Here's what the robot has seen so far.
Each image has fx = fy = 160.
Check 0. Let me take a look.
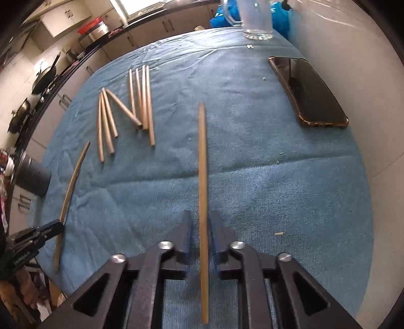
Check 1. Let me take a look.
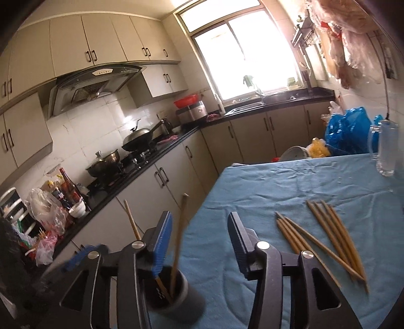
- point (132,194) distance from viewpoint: 921 millimeters
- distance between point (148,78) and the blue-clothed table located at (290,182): 1660 millimeters
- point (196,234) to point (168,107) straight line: 2024 millimeters
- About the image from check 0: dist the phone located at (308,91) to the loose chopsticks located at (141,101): 254 millimeters
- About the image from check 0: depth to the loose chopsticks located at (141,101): 222 millimeters
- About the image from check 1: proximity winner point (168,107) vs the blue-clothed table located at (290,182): The blue-clothed table located at (290,182)
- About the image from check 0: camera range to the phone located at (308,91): 150 millimeters
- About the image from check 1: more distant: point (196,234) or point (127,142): Point (127,142)
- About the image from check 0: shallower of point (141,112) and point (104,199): Point (104,199)
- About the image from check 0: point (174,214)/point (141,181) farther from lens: Point (141,181)
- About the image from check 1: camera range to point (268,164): 527 millimeters
